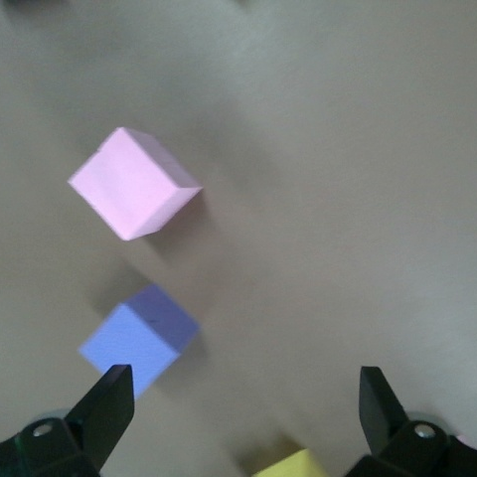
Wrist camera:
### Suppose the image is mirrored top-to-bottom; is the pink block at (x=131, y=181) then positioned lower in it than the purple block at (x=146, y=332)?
yes

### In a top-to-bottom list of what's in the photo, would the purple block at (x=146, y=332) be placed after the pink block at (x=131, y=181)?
yes

